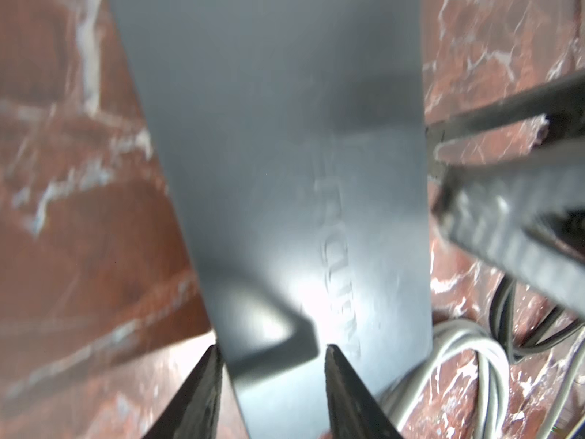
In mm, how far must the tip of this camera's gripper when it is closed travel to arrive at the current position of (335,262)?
43

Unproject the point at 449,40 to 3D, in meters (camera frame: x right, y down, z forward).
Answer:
(0.084, -0.090, 0.140)

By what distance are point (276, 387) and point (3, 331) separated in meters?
0.093

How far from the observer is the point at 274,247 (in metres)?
0.083

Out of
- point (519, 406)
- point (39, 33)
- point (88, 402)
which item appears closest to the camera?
point (39, 33)

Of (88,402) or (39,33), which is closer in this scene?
(39,33)

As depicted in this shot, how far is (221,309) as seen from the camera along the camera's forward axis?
78 millimetres

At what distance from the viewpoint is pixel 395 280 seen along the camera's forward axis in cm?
11.3

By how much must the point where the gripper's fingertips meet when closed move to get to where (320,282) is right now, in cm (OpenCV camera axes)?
(1.8, -2.8, 0.0)

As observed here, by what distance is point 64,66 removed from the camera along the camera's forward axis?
6.8 cm

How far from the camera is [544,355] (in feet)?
0.966

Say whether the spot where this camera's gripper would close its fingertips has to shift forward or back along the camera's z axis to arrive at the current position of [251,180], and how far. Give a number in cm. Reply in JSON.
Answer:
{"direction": "back", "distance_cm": 1.9}

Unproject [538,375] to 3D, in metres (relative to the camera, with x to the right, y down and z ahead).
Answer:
(0.272, 0.162, 0.298)

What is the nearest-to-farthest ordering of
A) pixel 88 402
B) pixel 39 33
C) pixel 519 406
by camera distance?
pixel 39 33, pixel 88 402, pixel 519 406

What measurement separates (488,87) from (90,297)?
0.762 feet

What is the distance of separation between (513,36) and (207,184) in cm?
21.2

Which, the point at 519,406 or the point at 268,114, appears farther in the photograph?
the point at 519,406

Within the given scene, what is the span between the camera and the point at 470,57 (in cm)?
15.0

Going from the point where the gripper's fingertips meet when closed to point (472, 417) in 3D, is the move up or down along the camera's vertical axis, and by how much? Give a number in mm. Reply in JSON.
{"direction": "down", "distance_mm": 120}

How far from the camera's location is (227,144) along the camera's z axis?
0.070 m

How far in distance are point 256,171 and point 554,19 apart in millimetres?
246

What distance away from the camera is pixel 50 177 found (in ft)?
0.231

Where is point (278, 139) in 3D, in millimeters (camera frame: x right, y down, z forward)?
(-5, -23, 77)

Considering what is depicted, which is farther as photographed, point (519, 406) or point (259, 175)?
point (519, 406)

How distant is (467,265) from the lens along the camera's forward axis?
0.620 ft

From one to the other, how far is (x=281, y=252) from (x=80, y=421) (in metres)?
0.096

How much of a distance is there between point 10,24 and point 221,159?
66 millimetres
